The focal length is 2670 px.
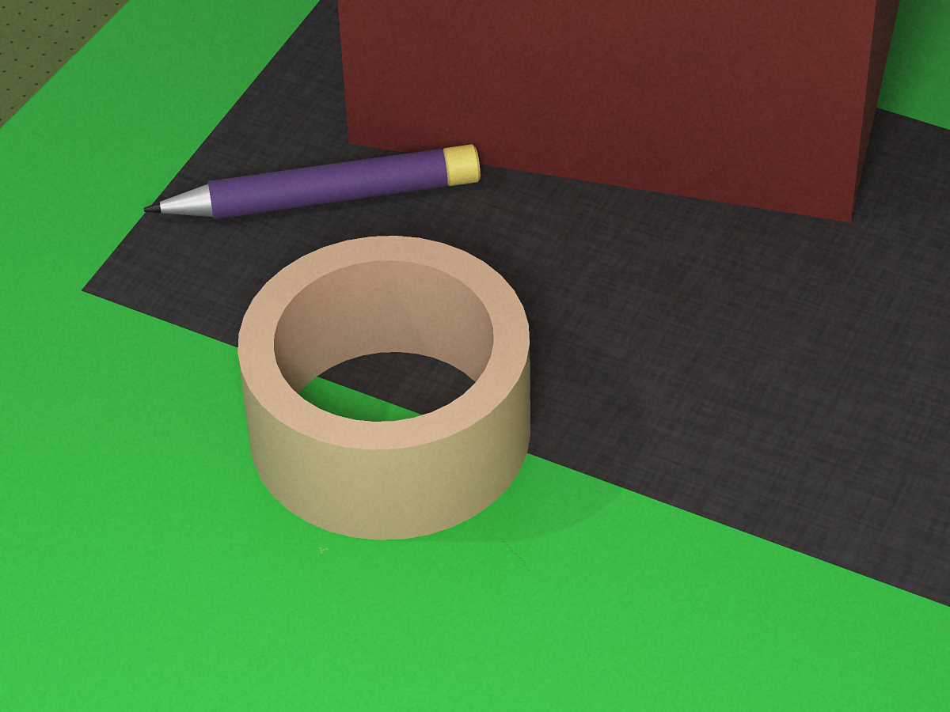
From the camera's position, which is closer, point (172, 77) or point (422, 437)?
point (422, 437)

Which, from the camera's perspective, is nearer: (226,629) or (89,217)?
(226,629)

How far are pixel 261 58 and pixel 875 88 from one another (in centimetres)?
25.0

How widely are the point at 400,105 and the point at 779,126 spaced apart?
14.8cm

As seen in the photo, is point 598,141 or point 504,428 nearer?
point 504,428

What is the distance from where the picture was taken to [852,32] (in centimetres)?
95.5

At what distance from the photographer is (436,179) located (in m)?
1.031

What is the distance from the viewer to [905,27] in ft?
3.607

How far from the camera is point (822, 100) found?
3.220ft

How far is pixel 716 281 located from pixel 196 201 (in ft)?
0.658

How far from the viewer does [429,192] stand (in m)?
1.039

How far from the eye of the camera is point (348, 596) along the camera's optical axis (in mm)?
907

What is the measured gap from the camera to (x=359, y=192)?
3.374 feet

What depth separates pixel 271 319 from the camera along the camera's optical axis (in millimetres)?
929

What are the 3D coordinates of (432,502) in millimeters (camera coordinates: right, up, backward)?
(-14, -50, -912)

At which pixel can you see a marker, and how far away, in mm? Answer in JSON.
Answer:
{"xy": [327, 183], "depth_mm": 1025}

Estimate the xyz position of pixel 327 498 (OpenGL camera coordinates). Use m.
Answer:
(-0.050, -0.049, -0.912)

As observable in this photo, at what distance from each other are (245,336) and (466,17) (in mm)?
159
